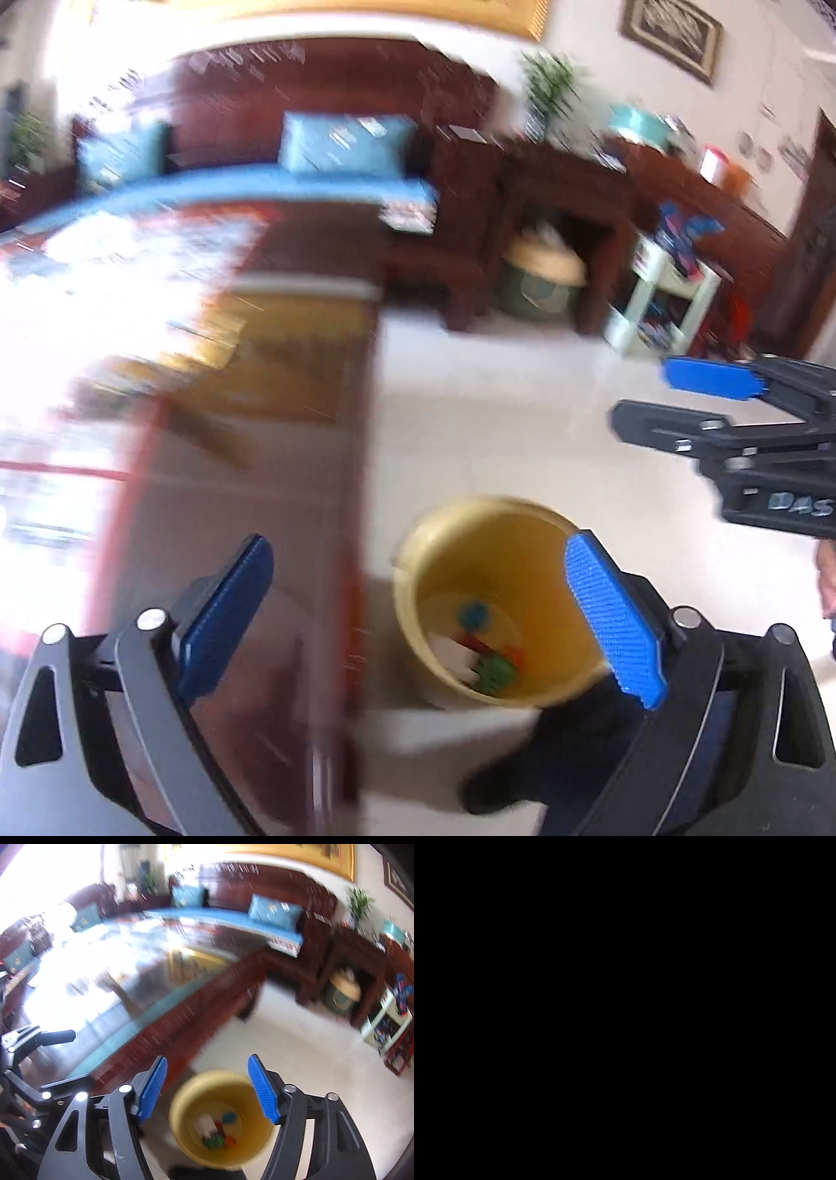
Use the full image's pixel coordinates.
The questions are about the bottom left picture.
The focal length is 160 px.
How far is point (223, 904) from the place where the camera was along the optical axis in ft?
4.864

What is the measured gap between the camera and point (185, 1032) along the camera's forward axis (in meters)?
0.407

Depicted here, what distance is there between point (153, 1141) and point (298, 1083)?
29.07 inches

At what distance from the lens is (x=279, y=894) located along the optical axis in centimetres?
108.2

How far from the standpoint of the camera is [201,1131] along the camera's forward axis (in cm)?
48.7

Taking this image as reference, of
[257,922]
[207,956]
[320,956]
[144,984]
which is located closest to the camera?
[144,984]

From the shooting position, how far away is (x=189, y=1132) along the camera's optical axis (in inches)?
19.60

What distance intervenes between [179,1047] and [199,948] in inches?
11.65

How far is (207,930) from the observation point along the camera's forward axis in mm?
617

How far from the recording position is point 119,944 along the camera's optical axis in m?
0.504

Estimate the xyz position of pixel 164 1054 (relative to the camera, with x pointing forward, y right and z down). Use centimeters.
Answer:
(36.1, -9.9, 8.7)

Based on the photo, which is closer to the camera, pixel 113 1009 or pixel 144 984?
pixel 113 1009

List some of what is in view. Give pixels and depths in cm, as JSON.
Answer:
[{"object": "trash", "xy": [216, 1129], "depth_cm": 49.0}, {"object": "bin", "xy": [186, 1095], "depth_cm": 39.7}]

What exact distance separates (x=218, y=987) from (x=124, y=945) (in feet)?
1.276

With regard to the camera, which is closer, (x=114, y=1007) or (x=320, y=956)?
(x=114, y=1007)

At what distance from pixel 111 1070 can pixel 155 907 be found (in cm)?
212.3

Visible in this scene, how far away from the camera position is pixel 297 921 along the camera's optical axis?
42.81 inches

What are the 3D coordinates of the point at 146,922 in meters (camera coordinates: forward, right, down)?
(0.704, -0.326, -0.514)
